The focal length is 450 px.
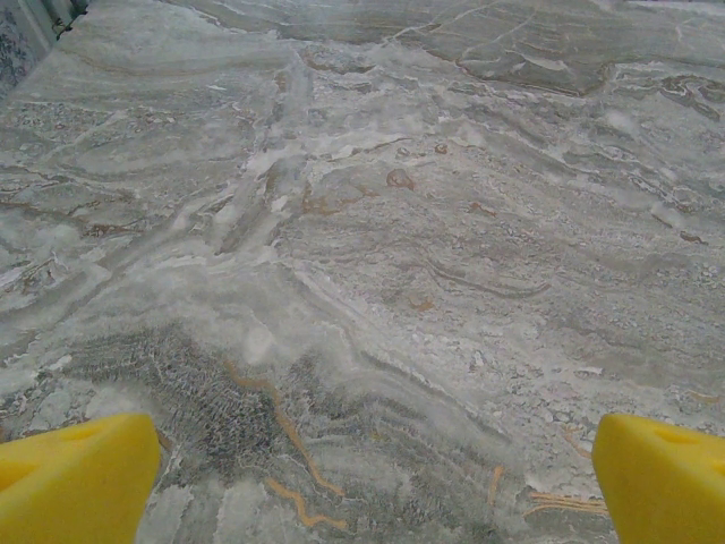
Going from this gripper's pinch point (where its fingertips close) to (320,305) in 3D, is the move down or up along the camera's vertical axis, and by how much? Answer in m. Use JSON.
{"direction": "up", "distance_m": 0.022}

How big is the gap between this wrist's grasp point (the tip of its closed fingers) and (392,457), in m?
0.059

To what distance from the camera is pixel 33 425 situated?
0.151 metres

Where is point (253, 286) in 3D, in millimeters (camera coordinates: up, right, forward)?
(-6, -48, 186)

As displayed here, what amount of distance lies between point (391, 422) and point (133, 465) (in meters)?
0.087

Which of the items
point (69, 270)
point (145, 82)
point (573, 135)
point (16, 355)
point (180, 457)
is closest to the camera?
point (180, 457)

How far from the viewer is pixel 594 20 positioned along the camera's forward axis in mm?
334

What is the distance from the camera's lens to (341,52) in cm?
30.2

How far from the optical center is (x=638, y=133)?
0.825 ft

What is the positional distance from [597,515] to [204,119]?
26.2 cm

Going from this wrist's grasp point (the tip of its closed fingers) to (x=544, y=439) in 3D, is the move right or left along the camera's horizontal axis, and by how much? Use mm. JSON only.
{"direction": "right", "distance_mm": 58}

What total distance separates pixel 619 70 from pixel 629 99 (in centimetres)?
3.3

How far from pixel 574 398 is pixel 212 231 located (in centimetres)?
16.5

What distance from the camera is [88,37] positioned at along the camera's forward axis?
0.313 metres

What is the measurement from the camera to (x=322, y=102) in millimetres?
267

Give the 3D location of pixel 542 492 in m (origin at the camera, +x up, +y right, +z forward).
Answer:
(-0.070, 0.055, 0.140)

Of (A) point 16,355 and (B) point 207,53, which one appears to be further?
(B) point 207,53

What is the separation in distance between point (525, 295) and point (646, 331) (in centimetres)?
4.8

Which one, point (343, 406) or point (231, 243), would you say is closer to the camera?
point (343, 406)

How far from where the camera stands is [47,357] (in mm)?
166

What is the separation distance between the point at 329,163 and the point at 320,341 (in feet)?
0.340

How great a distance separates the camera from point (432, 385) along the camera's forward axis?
0.160 metres

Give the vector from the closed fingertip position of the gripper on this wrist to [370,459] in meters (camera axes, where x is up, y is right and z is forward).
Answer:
(-0.026, 0.000, 0.052)

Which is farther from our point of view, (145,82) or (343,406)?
(145,82)

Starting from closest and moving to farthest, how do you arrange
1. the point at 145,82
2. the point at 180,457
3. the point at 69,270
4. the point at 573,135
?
the point at 180,457 → the point at 69,270 → the point at 573,135 → the point at 145,82

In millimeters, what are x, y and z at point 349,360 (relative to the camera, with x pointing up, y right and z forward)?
(-33, -7, 166)

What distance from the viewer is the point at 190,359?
166mm
